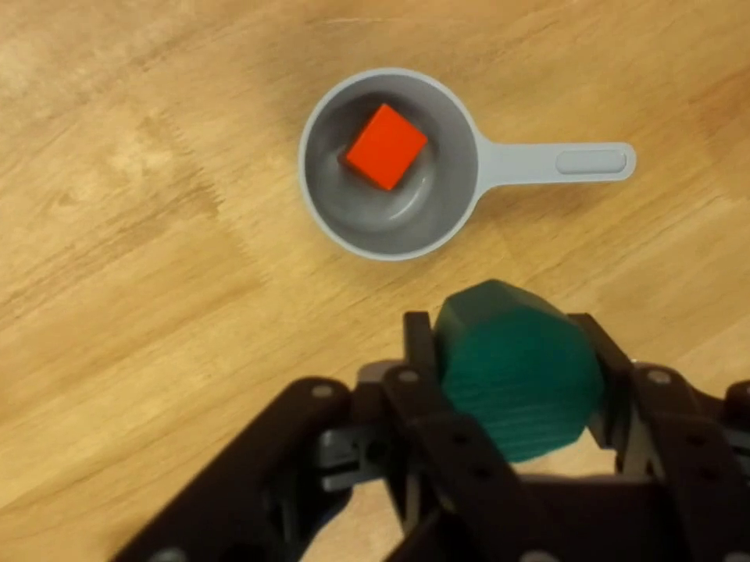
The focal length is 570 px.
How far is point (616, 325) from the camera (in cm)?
37.1
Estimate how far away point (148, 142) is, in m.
0.29
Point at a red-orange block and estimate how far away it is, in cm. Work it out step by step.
Position in the image: (385, 147)
Opposite edges: (364, 177), (407, 120)
Apparent size = sqrt((407 - 364)**2 + (177 - 120)**2) = 71 px
True size ~ 3.5 cm
Distance = focal length * true size / apparent size = 570 * 3.5 / 71 = 28.1 cm
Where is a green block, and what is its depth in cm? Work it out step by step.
Position in the image: (519, 366)
Opposite edges: (451, 297), (581, 433)
Apparent size = sqrt((581 - 451)**2 + (433 - 297)**2) = 188 px
True size ~ 4.7 cm
Distance = focal length * true size / apparent size = 570 * 4.7 / 188 = 14.2 cm
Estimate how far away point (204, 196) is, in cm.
30.0
